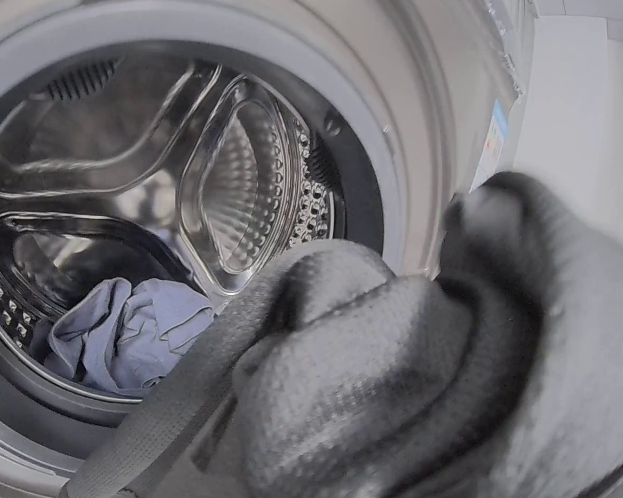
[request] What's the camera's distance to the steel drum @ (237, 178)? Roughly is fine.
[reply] Maybe 43 cm.
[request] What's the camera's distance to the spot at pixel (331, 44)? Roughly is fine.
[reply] Maybe 13 cm.
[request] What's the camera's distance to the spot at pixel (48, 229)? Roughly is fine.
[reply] Maybe 28 cm.
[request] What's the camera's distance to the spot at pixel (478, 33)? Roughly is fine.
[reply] Maybe 18 cm.
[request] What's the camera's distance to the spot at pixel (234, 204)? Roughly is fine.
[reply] Maybe 45 cm.
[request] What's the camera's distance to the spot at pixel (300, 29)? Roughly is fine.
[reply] Maybe 11 cm.
